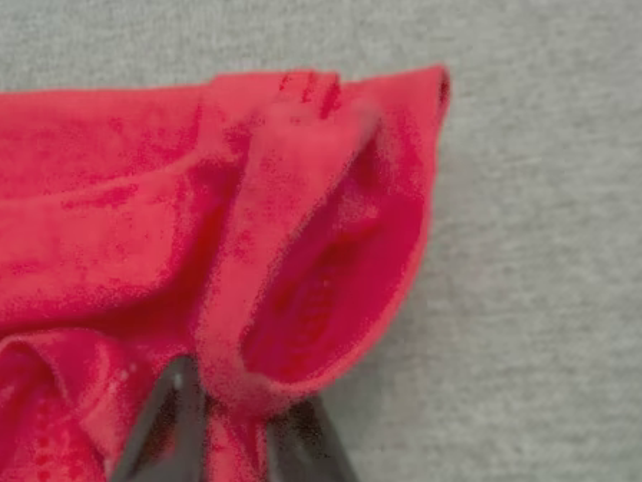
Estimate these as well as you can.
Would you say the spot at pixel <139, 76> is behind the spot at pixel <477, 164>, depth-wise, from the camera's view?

Yes

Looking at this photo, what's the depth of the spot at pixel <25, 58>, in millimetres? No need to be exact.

It's 154 millimeters away.

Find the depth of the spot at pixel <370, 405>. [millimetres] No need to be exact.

Roughly 95 millimeters.

